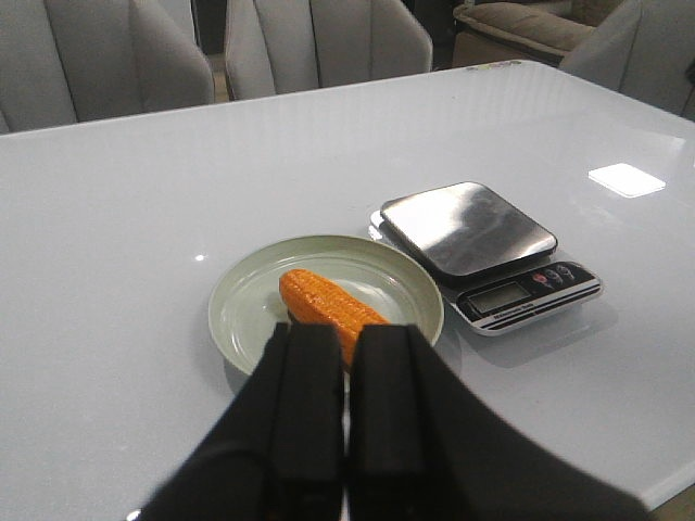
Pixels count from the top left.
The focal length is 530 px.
Tell me the distance between the camera and point (658, 100). -> Roughly 105.3 centimetres.
From this vantage point, how far off is point (184, 340)? -> Roughly 45.0 centimetres.
Tell me the distance between the camera and point (658, 22). -> Roughly 101.2 centimetres.
Based on this photo, what's the distance between point (77, 205) and point (658, 22)? -> Roughly 104.7 centimetres.
How much is the distance from point (362, 431) to point (564, 389)? -> Roughly 38.5 centimetres.
Range to point (362, 431)? -> Roughly 8.3 centimetres.
